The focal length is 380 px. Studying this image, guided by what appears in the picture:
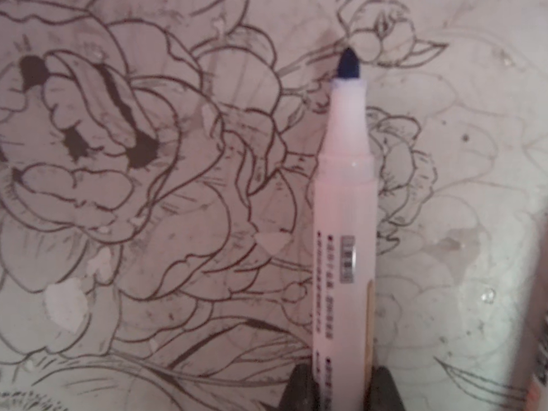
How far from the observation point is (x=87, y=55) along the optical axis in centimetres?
8.9

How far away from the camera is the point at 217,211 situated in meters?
0.093

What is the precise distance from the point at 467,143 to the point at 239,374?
7.8cm

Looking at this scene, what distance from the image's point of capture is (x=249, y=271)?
0.095m

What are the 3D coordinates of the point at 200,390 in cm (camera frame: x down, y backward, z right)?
(4.4, -10.7, -1.8)

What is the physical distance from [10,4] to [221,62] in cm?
4.7

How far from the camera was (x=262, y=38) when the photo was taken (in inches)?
3.19

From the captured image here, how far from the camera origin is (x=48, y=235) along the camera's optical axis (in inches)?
4.05

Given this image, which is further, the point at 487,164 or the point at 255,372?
the point at 255,372

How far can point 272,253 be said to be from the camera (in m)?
0.093

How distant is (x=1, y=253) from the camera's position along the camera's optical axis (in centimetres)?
10.7

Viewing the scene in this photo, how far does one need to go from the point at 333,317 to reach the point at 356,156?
0.031 metres

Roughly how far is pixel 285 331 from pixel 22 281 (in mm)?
66

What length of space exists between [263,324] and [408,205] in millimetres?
45

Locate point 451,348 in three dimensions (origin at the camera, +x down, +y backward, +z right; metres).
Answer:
(0.033, -0.091, 0.044)

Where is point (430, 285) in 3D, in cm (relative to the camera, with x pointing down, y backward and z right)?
(1.8, -8.7, 3.8)

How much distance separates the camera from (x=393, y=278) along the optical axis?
0.089m

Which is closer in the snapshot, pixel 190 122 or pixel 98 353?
pixel 190 122

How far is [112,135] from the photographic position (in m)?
0.093

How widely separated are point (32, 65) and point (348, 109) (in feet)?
0.233
